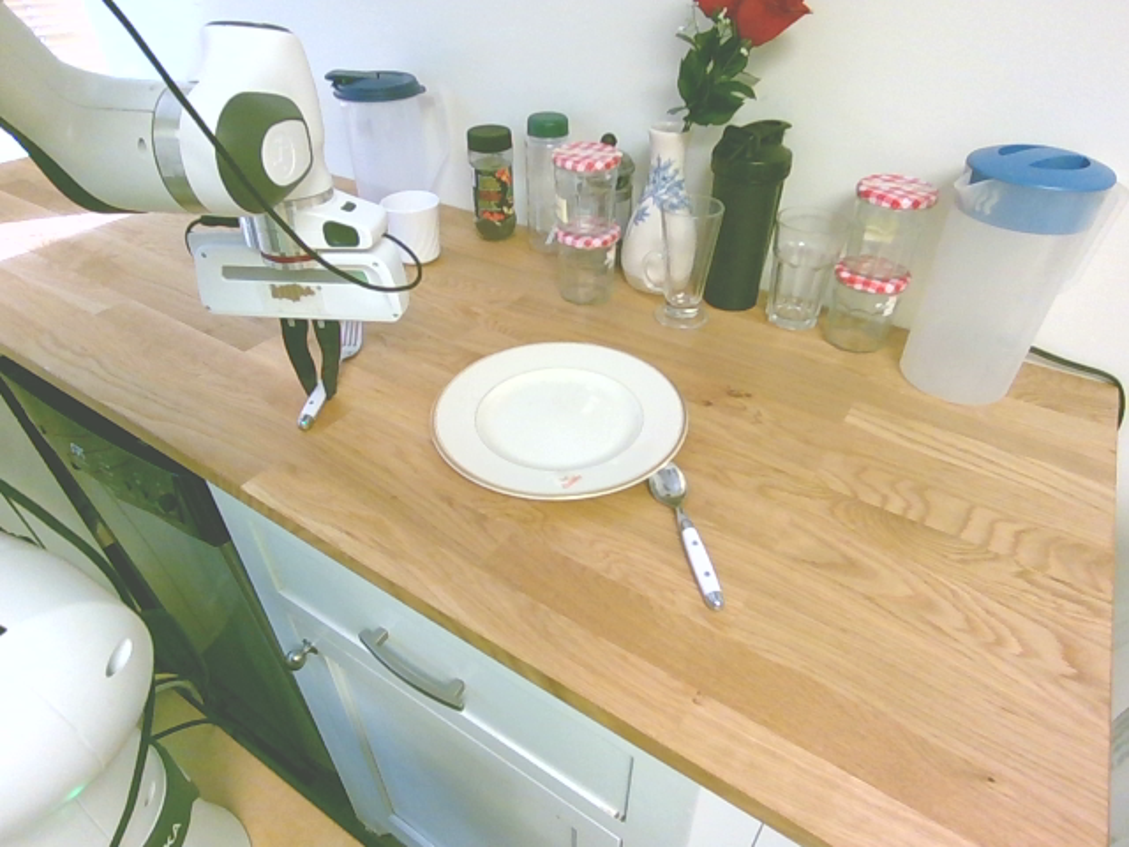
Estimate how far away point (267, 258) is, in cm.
64.0
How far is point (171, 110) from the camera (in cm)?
48.2
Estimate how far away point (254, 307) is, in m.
0.680
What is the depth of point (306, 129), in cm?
55.4
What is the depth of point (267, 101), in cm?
50.9
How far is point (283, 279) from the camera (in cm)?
66.1
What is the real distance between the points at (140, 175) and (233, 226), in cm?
15.0
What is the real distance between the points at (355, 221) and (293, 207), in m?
0.052
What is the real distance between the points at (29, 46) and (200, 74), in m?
0.098
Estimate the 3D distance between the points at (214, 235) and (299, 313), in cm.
10.2
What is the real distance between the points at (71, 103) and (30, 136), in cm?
3.5
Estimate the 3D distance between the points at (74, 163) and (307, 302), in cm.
21.5
